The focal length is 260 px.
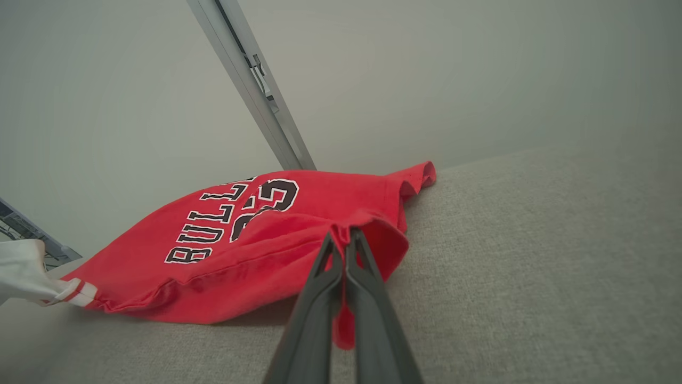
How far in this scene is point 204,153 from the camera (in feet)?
1.98

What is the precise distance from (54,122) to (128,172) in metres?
0.18

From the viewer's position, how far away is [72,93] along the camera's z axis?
1.793 feet

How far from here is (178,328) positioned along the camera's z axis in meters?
0.22

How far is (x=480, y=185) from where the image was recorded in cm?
24.6

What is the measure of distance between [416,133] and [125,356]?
1.672ft

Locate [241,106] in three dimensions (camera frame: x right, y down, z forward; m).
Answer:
(-0.193, -0.209, 0.516)

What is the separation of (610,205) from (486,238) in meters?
0.09

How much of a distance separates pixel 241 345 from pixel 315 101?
17.12 inches

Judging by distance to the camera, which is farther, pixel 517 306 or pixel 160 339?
pixel 160 339

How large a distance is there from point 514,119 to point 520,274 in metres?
0.40

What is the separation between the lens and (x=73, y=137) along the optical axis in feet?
2.03

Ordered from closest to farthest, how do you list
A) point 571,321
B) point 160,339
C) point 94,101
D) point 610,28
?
point 571,321
point 160,339
point 610,28
point 94,101

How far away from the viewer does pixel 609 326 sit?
0.392ft

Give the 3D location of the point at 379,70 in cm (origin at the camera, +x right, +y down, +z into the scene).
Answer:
(6.6, -24.0, 44.0)

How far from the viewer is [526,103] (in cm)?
42.8

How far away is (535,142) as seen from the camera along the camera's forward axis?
465 millimetres

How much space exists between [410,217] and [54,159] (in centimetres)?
91.3

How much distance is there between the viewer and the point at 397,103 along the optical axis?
47.1 centimetres

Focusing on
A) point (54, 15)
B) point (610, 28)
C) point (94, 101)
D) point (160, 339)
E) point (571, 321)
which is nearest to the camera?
point (571, 321)

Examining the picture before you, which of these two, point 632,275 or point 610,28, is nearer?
point 632,275

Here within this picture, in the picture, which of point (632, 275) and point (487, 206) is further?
point (487, 206)

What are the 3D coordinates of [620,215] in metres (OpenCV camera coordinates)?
(0.184, 0.001, 0.165)
